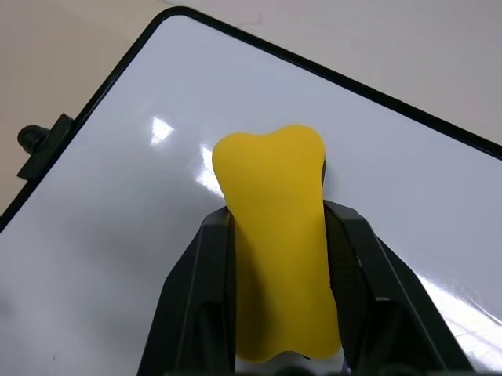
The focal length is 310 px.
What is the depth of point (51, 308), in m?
0.114
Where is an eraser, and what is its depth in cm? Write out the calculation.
Location: (278, 244)
Edge pixels: (267, 134), (284, 350)
Size in the image = sqrt((284 - 267)**2 + (350 - 134)**2) = 217 px
Physical size ~ 6.7 cm
Depth = focal length * physical size / size in the image = 310 * 6.7 / 217 = 9.6 cm
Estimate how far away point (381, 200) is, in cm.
10.7
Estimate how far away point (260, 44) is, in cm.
13.5
